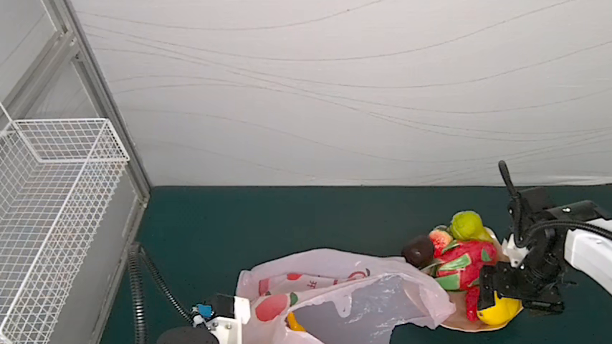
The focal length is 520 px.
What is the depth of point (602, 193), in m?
1.271
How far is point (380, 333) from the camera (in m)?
0.965
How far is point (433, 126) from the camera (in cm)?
118.6
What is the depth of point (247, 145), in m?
1.173
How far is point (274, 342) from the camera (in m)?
0.668
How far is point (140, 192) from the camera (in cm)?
125.1
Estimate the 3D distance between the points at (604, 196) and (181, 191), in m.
1.018
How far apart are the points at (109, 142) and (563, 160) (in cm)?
94.6
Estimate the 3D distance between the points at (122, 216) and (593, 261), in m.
1.043
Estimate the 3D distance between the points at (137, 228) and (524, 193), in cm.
87.5
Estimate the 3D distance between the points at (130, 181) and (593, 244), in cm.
103.2
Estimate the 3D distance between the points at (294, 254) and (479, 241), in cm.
36.6
